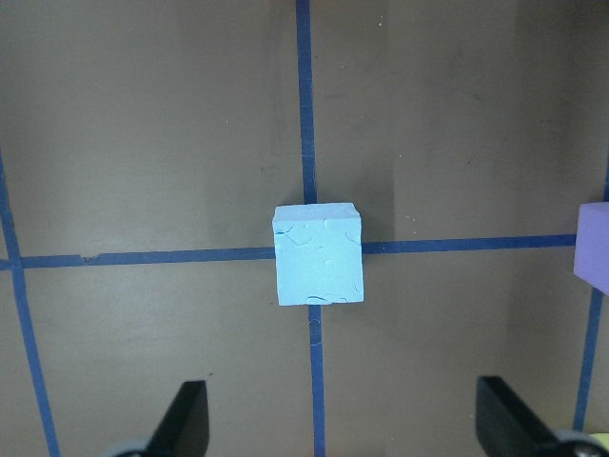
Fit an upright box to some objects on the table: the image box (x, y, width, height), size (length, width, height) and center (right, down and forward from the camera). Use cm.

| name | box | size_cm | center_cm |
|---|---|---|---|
| light blue foam block | [272, 203, 91, 103] | [6.2, 5.8, 6.1] | [1.0, 1.4, 32.8] |

